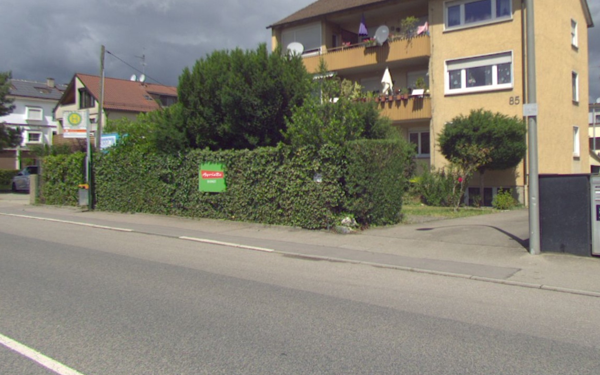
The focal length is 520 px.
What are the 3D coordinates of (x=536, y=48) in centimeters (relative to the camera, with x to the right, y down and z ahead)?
(964, -551, 2033)

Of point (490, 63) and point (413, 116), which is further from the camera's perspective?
point (413, 116)

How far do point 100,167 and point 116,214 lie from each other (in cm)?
236

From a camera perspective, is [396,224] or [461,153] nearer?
[396,224]

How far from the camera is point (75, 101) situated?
169 feet

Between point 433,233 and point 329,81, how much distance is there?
4350mm

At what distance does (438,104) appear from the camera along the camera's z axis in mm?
22749

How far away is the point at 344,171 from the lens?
1212 centimetres

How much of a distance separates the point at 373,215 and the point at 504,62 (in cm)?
1220

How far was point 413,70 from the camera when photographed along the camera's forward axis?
25.1 metres

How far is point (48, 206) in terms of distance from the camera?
2126 cm

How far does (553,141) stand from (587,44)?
858 cm

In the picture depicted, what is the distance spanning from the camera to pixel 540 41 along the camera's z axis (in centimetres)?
2082

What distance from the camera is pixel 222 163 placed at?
14411mm

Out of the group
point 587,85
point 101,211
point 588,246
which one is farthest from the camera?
point 587,85

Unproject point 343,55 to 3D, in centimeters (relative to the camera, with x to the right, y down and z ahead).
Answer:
(218, -642, 2587)

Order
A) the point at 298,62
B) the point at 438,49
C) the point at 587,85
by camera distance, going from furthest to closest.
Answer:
the point at 587,85 → the point at 438,49 → the point at 298,62

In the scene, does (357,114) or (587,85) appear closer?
(357,114)

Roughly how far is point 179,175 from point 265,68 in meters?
4.27

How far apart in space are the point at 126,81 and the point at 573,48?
43.6 metres

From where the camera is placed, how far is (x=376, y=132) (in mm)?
13210

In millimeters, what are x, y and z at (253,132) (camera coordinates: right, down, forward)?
(-1227, -1472, 14404)

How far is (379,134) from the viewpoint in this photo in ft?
42.9
